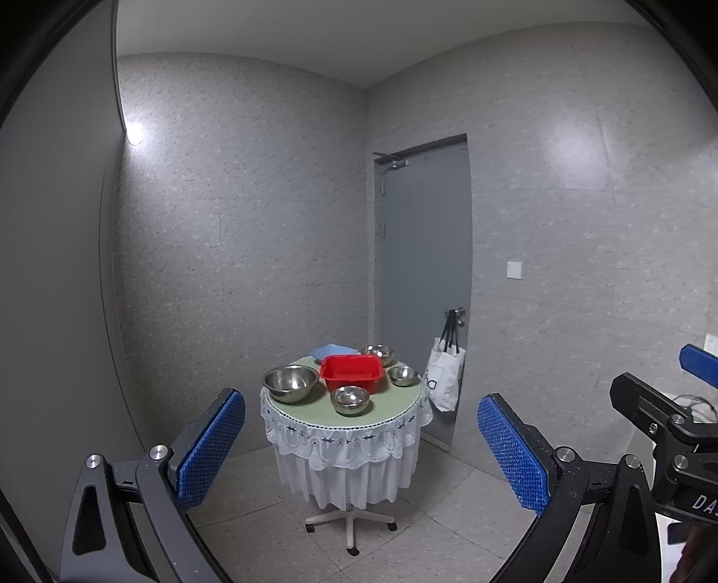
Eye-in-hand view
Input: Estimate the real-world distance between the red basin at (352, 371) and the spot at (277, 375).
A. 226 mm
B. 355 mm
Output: B
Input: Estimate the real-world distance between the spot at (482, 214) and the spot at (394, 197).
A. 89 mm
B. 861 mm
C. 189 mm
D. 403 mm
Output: B
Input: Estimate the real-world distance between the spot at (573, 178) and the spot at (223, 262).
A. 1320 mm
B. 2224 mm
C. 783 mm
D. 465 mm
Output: B
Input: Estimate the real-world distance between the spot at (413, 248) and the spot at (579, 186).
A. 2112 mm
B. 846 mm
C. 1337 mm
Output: C
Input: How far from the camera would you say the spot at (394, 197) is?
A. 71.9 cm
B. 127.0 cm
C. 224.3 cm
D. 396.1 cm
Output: C
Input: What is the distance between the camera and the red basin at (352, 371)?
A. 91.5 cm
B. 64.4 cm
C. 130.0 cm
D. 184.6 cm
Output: C
